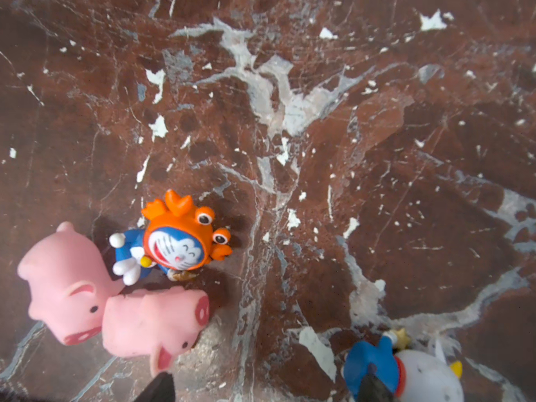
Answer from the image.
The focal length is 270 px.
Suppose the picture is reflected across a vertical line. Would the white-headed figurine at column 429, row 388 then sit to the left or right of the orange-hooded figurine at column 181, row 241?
left
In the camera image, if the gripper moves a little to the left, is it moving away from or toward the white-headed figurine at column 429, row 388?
away from
